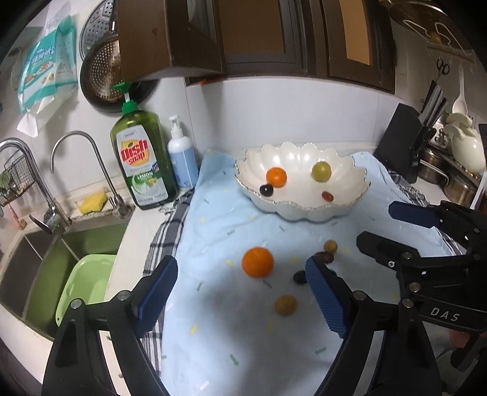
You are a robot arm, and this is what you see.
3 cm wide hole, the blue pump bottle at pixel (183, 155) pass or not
No
